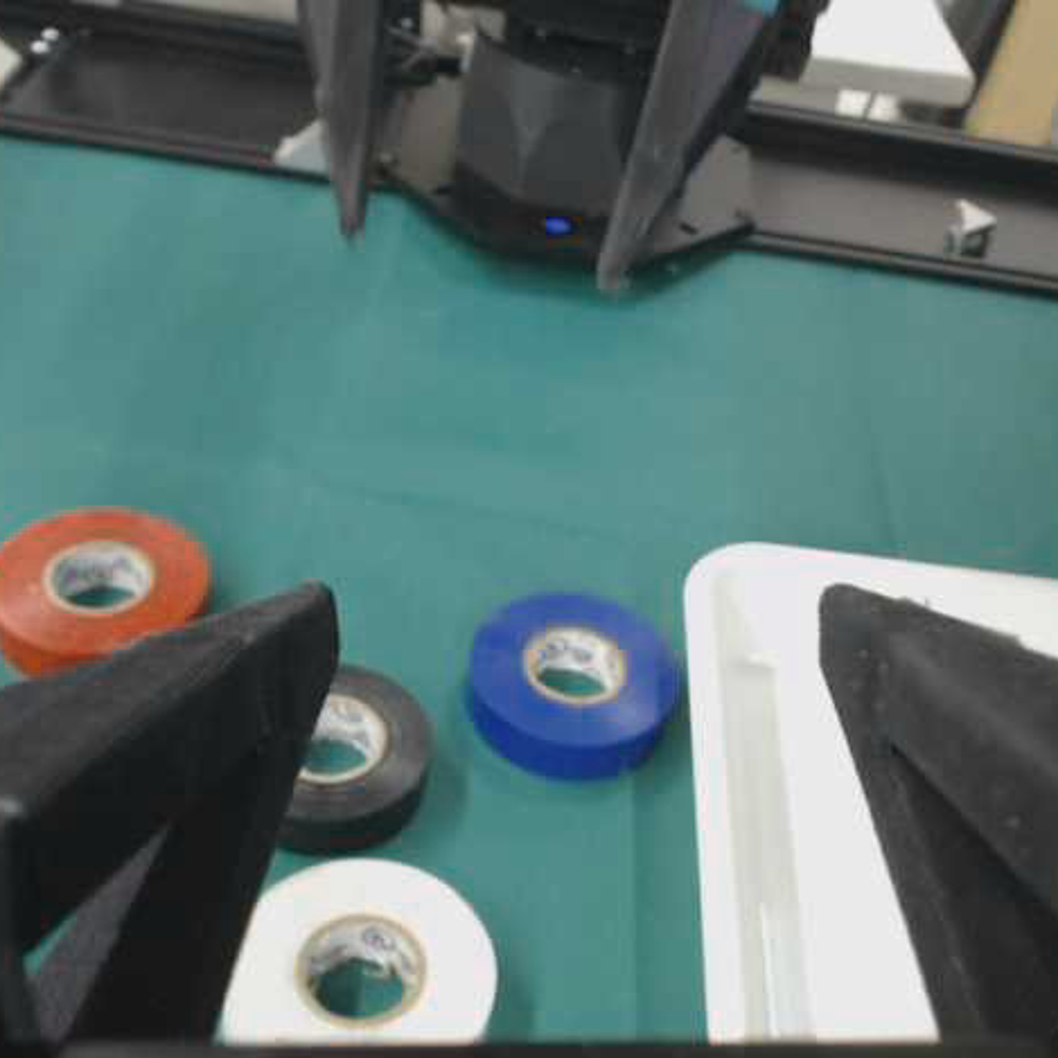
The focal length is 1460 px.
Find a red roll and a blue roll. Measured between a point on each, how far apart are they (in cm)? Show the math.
Red roll: pixel (89, 580), depth ≈ 49.5 cm
Blue roll: pixel (569, 675), depth ≈ 50.8 cm
Difference in the image plane ≈ 16.6 cm
Depth difference = 50.8 − 49.5 = 1.3 cm
Straight-line distance = √(difference in the image plane² + depth difference²) = √(16.6² + 1.3²) = 16.7 cm
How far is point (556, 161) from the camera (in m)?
0.715
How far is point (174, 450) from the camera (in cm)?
56.6
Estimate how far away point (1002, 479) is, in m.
0.654
